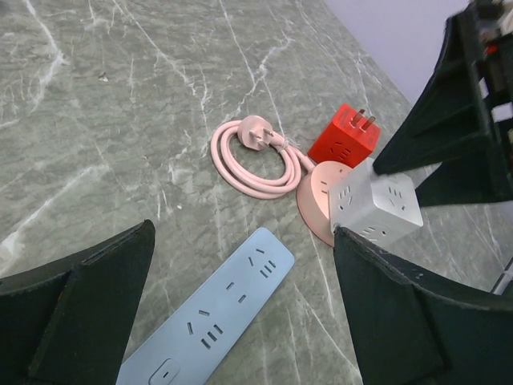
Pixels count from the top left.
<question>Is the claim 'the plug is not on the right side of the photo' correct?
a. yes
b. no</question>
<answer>b.</answer>
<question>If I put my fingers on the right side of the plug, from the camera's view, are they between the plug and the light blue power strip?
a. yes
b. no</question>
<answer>b.</answer>
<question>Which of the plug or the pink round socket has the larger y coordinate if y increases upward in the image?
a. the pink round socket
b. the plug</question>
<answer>b.</answer>
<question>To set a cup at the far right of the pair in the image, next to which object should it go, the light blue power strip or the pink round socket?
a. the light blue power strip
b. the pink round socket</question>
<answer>b.</answer>
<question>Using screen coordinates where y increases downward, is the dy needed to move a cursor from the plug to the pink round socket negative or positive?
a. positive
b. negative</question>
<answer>a.</answer>
